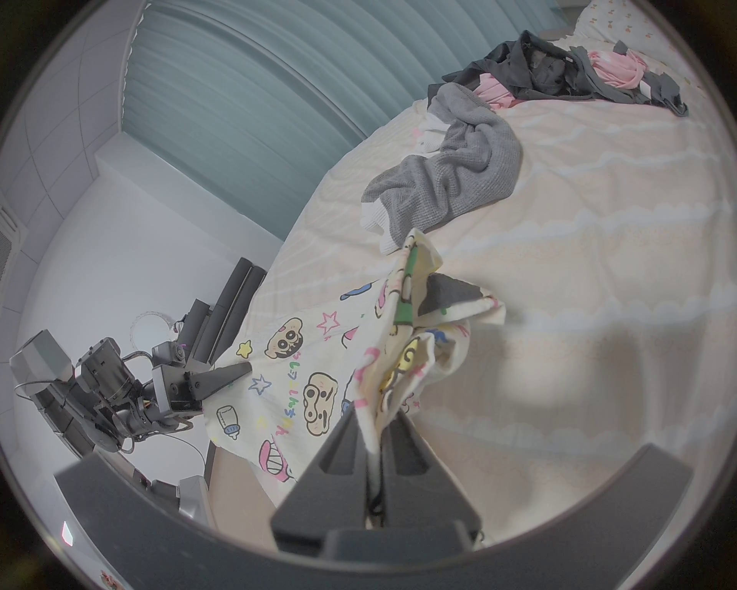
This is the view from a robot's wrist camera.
**Tell me: the surface at (x=395, y=173) or the surface at (x=478, y=238), which is nearer the camera?**
The surface at (x=478, y=238).

**Which is the far one, the surface at (x=514, y=409) or the surface at (x=209, y=287)?**
The surface at (x=209, y=287).

**What's the distance from my viewpoint to the surface at (x=278, y=362)?**
17.6 centimetres.

**What's nearer the camera in this picture, the surface at (x=451, y=239) or the surface at (x=240, y=183)?**
The surface at (x=451, y=239).

**How long would a straight line from the surface at (x=209, y=287) to the surface at (x=514, y=409) be?**
244.2 centimetres.

